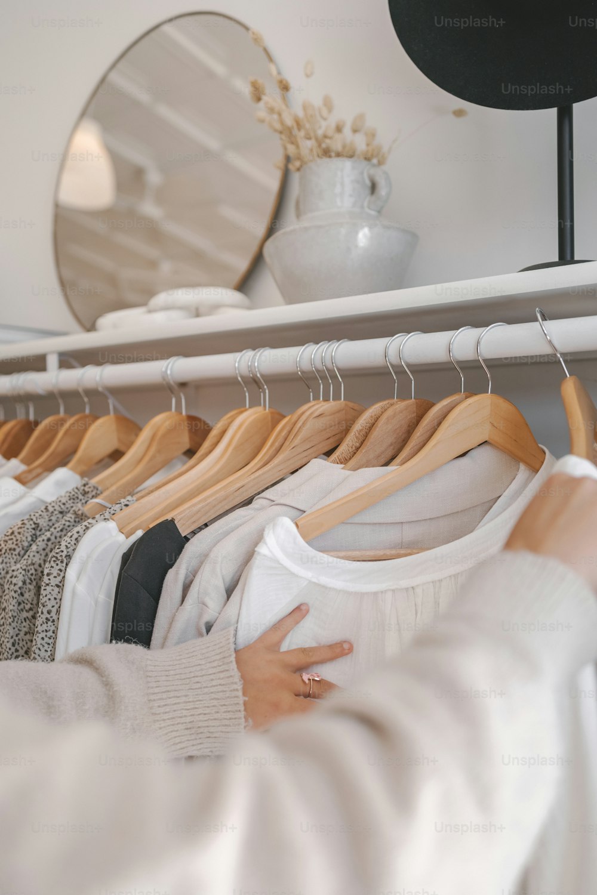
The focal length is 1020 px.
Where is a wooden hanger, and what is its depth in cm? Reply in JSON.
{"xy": [440, 453], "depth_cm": 112.6}
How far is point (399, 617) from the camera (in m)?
1.087
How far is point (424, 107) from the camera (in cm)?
156.9
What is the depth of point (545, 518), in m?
0.795
